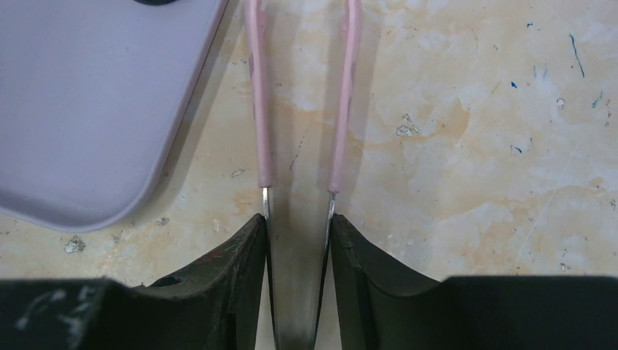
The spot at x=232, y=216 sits 15 centimeters from the camera.
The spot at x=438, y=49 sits 16 centimeters from the camera.
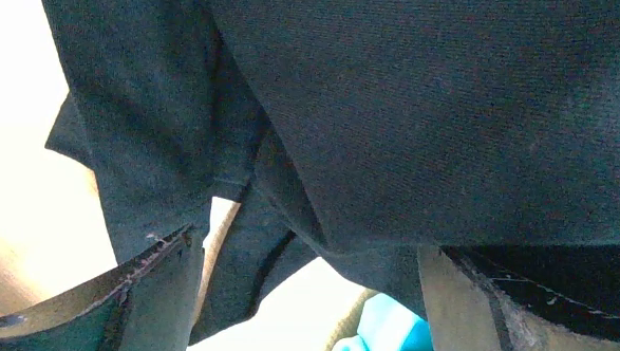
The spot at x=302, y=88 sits 12 centimeters from the camera.
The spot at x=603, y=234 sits 8 centimeters from the camera.
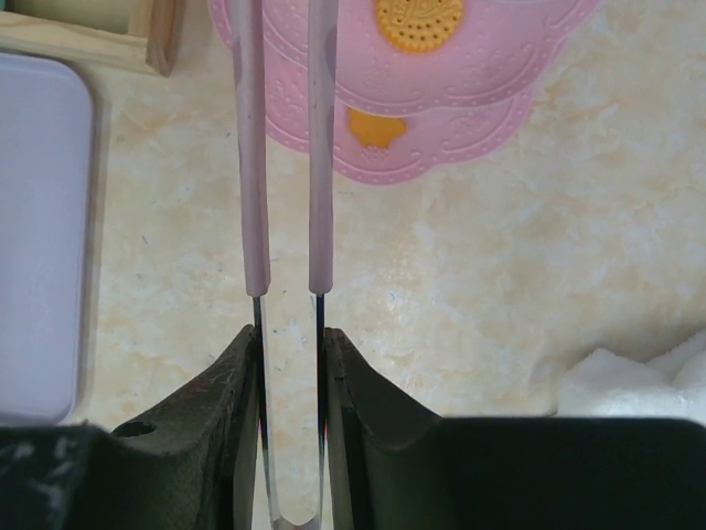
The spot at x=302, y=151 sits 38 centimeters from the camera.
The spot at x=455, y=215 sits 40 centimeters from the camera.
